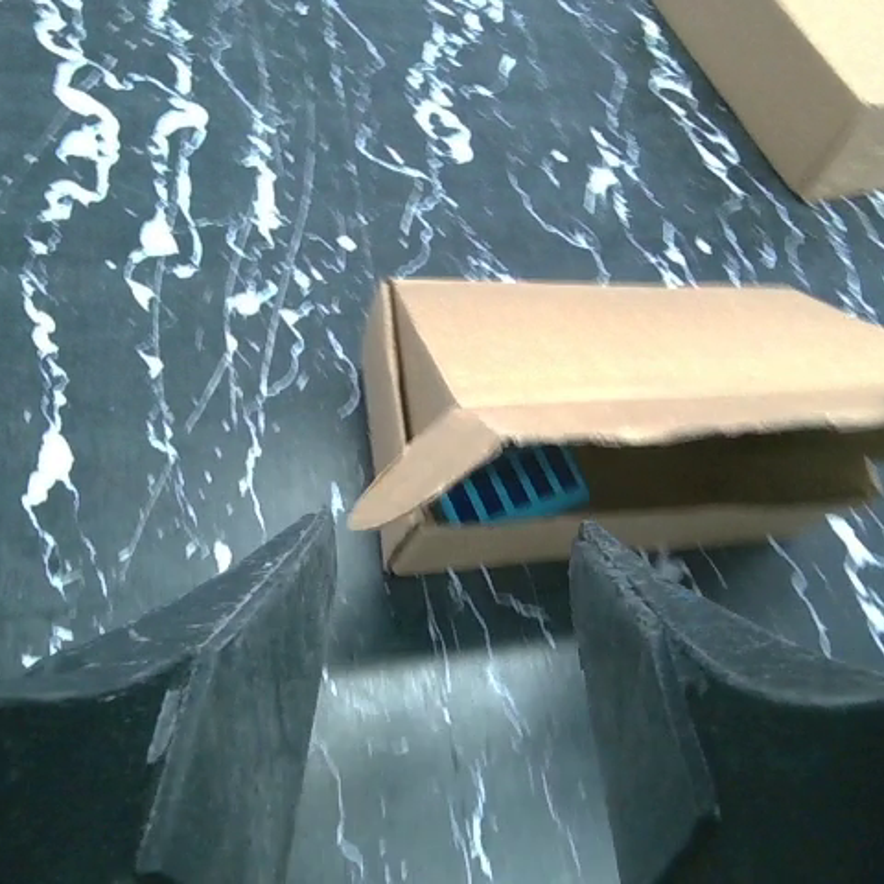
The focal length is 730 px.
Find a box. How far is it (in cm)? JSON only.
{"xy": [722, 415], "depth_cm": 18.3}
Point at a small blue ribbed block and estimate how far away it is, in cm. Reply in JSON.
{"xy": [531, 483], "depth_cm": 27.5}
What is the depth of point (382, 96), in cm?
37.6
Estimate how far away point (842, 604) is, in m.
0.302
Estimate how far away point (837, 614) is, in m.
0.300
